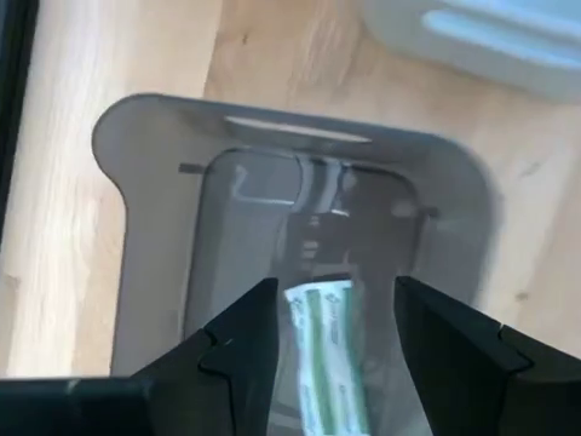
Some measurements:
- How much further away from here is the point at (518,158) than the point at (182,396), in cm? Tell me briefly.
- 14.2 centimetres behind.
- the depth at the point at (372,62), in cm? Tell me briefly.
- Its depth is about 19.5 centimetres.
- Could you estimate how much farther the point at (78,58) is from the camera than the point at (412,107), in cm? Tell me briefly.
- Depth difference is 3.7 centimetres.
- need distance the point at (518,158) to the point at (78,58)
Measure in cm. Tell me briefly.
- Looks like 24.5 centimetres.
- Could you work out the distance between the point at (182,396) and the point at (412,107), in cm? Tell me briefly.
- Approximately 18.3 centimetres.
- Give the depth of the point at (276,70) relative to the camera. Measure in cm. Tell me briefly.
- I'd estimate 20.6 centimetres.
